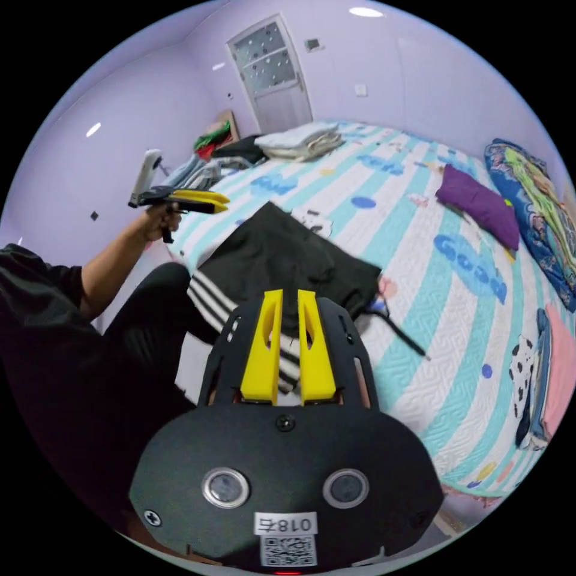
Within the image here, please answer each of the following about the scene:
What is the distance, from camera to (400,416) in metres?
0.168

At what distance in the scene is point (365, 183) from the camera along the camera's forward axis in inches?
17.15

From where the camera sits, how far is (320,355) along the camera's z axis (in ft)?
0.240

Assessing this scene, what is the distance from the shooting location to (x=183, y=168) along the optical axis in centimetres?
56.5

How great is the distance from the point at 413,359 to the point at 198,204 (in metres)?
0.456

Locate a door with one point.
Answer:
[273, 72]

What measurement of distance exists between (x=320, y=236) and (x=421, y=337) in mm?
267

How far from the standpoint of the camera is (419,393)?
0.173 m

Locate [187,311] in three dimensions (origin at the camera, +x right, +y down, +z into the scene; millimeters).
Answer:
(-287, 55, 441)

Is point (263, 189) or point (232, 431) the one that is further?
point (263, 189)

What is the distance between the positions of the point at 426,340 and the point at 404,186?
47.6 cm

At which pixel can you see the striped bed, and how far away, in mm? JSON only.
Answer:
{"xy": [420, 336], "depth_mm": 213}

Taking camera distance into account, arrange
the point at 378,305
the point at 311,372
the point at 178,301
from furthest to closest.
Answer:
the point at 178,301 > the point at 378,305 > the point at 311,372

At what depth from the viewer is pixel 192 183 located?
23.16 inches

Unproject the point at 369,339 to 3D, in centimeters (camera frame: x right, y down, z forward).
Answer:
(12.5, 7.2, 23.3)

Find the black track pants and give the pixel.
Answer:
(282, 258)

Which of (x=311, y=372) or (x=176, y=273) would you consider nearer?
(x=311, y=372)

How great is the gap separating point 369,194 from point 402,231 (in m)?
0.168

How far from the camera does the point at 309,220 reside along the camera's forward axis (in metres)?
0.399

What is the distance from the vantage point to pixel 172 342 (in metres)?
0.381
